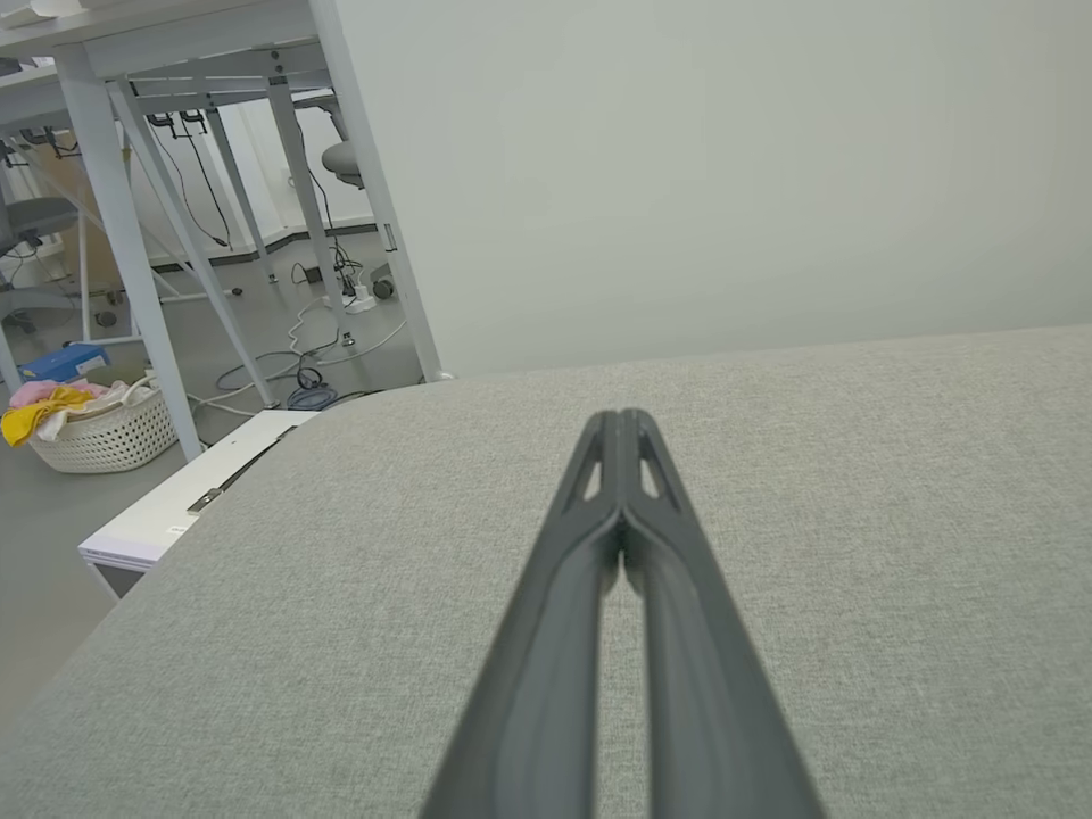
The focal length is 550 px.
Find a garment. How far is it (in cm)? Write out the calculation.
Location: (23, 419)
Opposite edges: (2, 434), (80, 386)
Size in the image = sqrt((80 - 2)^2 + (434 - 386)^2) = 92 px
True size: about 17.7 cm
Distance from the camera = focal length * true size / size in the image = 550 * 17.7 / 92 = 105.8 cm
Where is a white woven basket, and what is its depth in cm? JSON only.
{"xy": [109, 441], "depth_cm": 112.1}
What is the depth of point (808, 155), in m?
0.603
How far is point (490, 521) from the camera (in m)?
0.324
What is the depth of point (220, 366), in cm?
166.0
